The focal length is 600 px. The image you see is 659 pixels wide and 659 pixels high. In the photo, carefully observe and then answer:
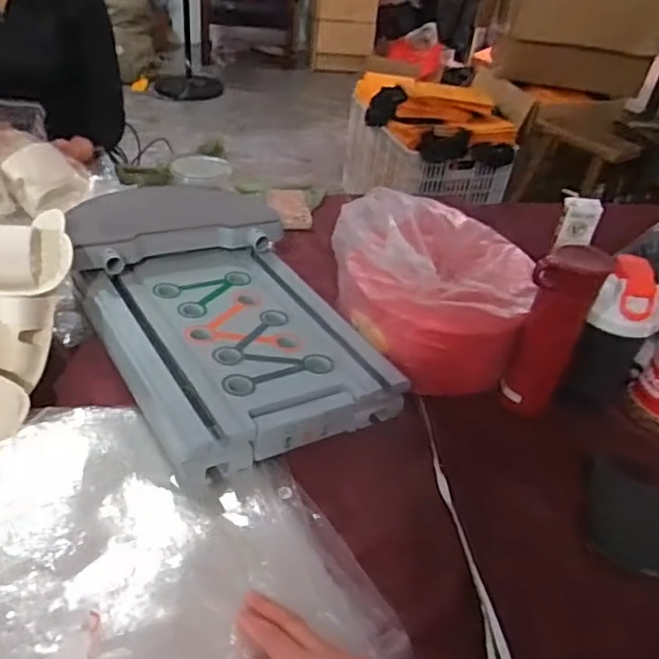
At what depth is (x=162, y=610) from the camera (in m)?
0.489

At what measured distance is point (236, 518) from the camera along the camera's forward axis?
1.955 ft

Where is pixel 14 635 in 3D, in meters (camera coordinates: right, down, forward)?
(-0.252, 0.246, 0.448)

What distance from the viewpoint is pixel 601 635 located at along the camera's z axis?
0.765 m

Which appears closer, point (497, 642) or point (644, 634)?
point (497, 642)

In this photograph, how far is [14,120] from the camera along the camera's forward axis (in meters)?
1.172

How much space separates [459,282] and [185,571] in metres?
0.518

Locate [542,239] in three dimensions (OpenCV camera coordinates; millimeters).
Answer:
(541, -223, 1618)

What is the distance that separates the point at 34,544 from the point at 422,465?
0.430 meters

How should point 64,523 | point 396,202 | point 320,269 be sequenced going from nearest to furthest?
point 64,523
point 396,202
point 320,269

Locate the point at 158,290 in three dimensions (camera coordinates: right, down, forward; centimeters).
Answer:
(-24.6, -5.4, 86.4)

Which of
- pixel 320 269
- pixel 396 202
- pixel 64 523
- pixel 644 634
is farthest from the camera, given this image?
pixel 320 269

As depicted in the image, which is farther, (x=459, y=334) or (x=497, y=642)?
(x=459, y=334)

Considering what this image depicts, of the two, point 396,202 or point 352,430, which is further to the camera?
point 396,202

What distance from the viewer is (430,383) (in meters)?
0.863

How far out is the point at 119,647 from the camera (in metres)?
0.455

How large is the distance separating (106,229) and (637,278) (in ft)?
2.499

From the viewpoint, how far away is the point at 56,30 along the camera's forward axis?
133.3 cm

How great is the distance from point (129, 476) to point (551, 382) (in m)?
0.564

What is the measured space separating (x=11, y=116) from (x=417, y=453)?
3.334ft

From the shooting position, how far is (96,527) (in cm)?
54.6

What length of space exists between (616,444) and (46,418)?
0.749 m

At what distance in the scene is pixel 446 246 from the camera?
2.847 ft
